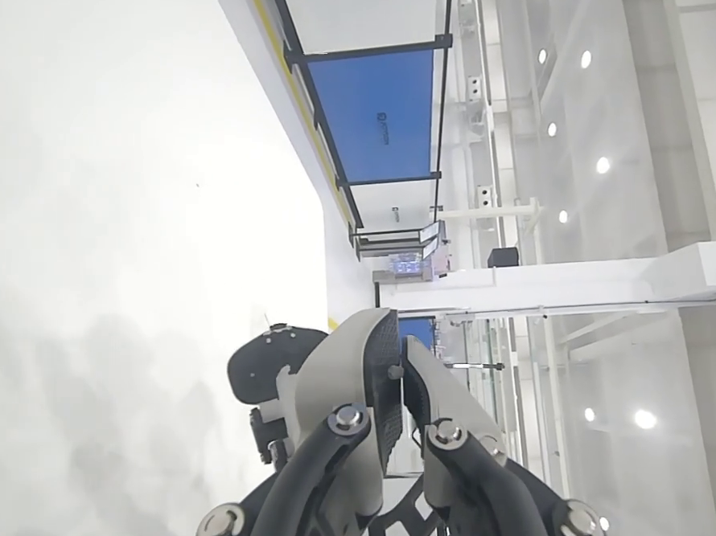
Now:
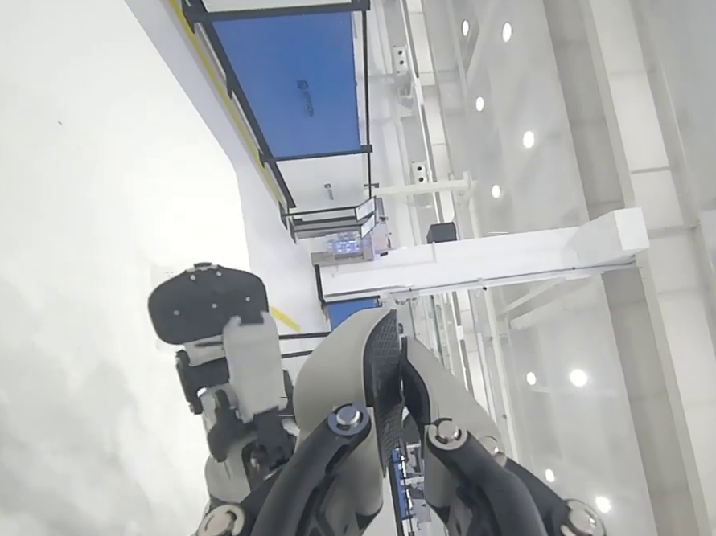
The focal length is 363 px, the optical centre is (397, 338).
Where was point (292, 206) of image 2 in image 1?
[360, 226]
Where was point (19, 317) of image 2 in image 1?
[140, 350]
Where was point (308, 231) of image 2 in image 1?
[372, 251]
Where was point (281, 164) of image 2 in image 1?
[354, 188]
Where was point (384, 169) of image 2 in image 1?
[449, 193]
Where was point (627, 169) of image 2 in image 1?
[715, 199]
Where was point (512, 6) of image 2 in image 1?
[593, 33]
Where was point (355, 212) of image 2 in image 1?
[418, 234]
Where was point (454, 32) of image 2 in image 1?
[530, 61]
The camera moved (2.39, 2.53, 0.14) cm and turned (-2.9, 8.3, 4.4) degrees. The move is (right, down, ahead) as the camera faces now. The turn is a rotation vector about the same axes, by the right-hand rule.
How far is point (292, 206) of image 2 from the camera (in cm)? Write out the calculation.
Match in image 1: (360, 226)
Lens distortion: small
With the camera's turn undone = (360, 226) rotated by (2.9, -8.3, -4.4) degrees = (295, 207)
Parallax in x = 295 - 292 = 3 px, too small to triangulate
Estimated depth: about 376.1 cm
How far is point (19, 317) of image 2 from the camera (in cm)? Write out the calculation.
Match in image 1: (140, 350)
Lens distortion: too large to triangulate
Estimated depth: about 22.6 cm
